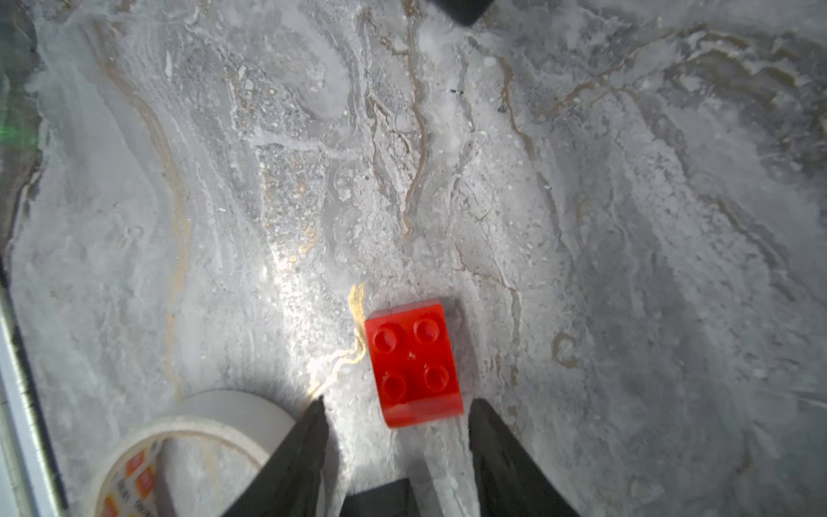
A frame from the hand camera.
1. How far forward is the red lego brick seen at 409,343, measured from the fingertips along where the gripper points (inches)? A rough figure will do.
Around 1 in to go.
